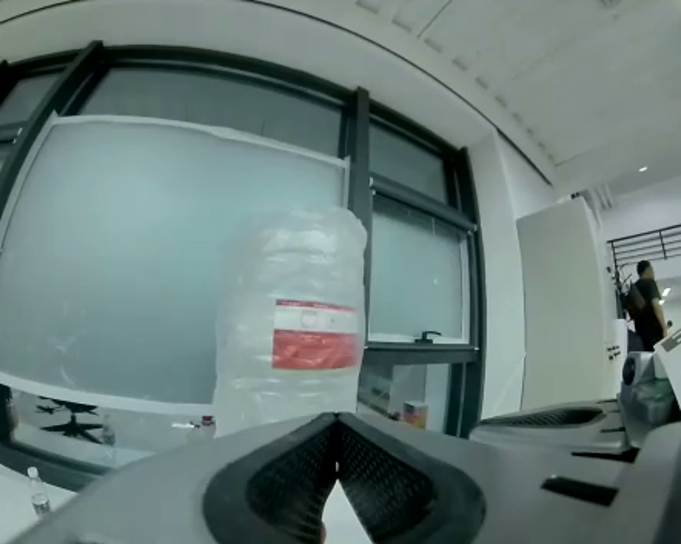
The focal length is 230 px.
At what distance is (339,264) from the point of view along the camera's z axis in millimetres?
358

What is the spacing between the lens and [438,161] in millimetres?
1712

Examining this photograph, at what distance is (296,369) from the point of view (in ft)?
0.964

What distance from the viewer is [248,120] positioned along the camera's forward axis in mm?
1114

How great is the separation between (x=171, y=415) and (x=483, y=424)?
38.91 inches

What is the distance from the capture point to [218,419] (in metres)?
0.308

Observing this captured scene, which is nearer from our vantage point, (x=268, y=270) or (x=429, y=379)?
(x=268, y=270)

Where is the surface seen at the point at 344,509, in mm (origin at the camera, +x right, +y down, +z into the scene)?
(9, 361, 250)

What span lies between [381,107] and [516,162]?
1.113 m

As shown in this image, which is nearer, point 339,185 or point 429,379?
point 339,185

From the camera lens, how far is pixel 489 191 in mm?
1412

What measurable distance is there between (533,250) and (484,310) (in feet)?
1.479

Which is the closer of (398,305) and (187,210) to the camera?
(187,210)

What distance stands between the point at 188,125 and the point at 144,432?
4.371 feet

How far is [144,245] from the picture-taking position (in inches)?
28.65

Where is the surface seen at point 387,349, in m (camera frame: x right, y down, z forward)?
(0.210, 0.338, 0.981)

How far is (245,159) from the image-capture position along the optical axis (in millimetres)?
974

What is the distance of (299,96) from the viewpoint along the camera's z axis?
128.2 cm

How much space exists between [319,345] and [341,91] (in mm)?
1567

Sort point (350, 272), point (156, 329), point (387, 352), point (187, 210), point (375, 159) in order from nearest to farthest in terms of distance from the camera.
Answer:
point (350, 272) → point (156, 329) → point (187, 210) → point (387, 352) → point (375, 159)

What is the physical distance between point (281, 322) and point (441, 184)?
175.6 centimetres

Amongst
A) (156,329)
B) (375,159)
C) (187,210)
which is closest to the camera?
(156,329)

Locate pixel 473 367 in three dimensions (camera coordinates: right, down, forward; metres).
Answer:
(0.820, 0.563, 1.235)
